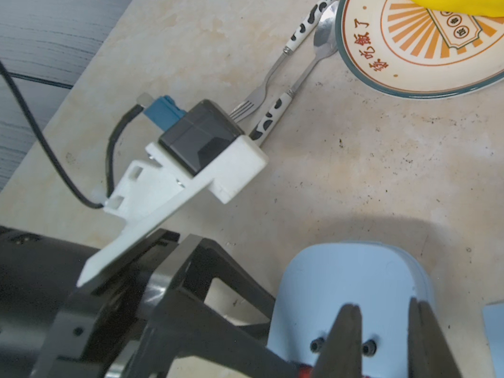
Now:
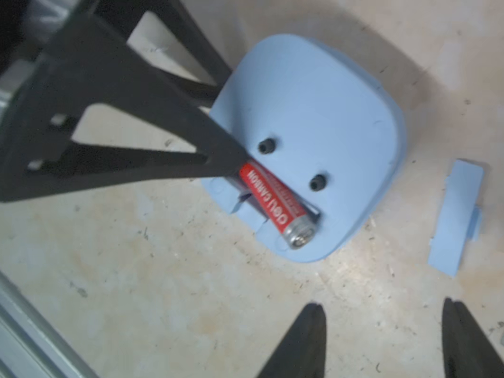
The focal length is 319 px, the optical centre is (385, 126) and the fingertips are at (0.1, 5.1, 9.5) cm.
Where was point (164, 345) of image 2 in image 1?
out of view
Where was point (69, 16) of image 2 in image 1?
[166, 291]
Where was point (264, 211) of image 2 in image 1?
out of view
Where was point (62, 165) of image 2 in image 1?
out of view
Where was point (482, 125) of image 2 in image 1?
[490, 264]
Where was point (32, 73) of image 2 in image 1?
[139, 343]
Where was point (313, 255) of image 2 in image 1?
out of view
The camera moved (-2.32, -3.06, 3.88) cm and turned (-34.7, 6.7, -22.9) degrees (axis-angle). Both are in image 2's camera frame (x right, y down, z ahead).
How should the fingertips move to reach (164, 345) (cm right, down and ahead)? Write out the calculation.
In image 1: out of view, so can't triangulate
Estimated depth ≈ 20.5 cm
Right of the camera ≈ -14.2 cm
Down from the camera ≈ 13.1 cm
Offset = (right, down, depth) - fingertips = (-14.2, 13.1, 20.5) - (0.1, 5.1, 9.5) = (-14.3, 8.0, 11.0) cm
Between the fingers? no
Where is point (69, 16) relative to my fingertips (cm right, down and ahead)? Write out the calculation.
In image 1: (166, 291)
Lens distortion: small
With the camera's turn undone = (166, 291) rotated by (34.7, -6.7, 22.9) degrees = (104, -15)
Shift in x = 104 - 69 = 35 px
Pixels from centre = 104 - 385 = -281 px
Depth = (focal length * move right - pixels from centre * move ahead) / shift = (319 * (-2.32) - (-281) * 3.88) / 35 = (-740.08 - (-1090.28)) / 35 = 350.2 / 35 = 10.0 cm
Right of the camera ≈ -9.9 cm
Down from the camera ≈ -3.2 cm
Offset = (right, down, depth) - fingertips = (-9.9, -3.2, 10.0) - (0.1, 5.1, 9.5) = (-10.0, -8.3, 0.5) cm
Between the fingers? no
